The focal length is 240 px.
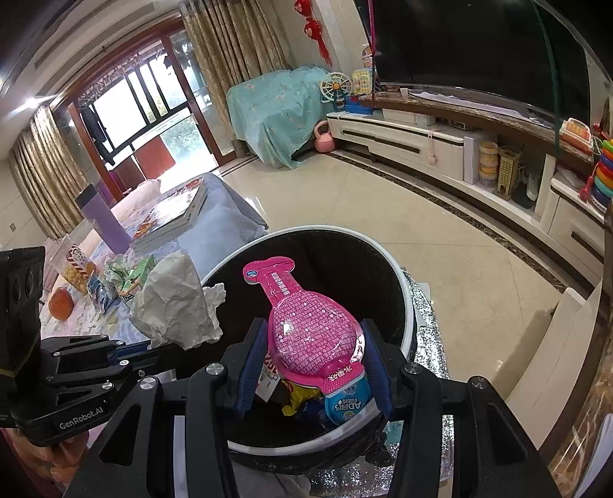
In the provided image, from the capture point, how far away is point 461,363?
0.473 meters

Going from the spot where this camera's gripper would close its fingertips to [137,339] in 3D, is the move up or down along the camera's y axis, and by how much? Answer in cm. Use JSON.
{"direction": "down", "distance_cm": 5.5}

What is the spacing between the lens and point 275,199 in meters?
1.401

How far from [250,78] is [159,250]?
2426mm

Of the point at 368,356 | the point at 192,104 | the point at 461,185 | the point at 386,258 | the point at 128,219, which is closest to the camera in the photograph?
the point at 368,356

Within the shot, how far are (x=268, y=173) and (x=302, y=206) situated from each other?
0.668 metres

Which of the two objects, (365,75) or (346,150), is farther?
(346,150)

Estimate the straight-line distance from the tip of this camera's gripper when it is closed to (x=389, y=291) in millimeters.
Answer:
68

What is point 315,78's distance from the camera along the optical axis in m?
1.398

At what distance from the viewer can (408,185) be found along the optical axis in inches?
41.31

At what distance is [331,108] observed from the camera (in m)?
1.479

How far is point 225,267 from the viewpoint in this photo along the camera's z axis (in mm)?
222

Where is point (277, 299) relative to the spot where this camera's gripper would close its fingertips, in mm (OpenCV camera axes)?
(-23, -12, 21)

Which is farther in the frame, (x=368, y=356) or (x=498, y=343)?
(x=498, y=343)

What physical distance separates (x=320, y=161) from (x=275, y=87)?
0.827m

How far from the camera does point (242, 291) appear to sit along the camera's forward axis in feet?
0.780

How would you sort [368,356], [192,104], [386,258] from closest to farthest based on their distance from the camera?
[368,356] < [386,258] < [192,104]

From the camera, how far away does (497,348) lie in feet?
1.486

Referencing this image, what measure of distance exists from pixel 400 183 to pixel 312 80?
112.6 cm

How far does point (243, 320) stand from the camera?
24.1 cm

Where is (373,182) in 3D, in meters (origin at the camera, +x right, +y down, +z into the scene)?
(0.339, -0.425, 1.176)

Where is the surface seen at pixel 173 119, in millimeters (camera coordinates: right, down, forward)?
(-1957, -2032, 2449)

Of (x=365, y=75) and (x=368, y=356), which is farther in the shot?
(x=365, y=75)

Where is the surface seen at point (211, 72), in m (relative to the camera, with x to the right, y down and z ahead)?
(-1.005, -1.932, 1.625)

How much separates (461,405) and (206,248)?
1.044 ft

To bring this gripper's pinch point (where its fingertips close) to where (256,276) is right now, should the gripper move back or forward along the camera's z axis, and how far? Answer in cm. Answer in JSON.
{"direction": "forward", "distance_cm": 4.6}

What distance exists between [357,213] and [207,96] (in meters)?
2.265
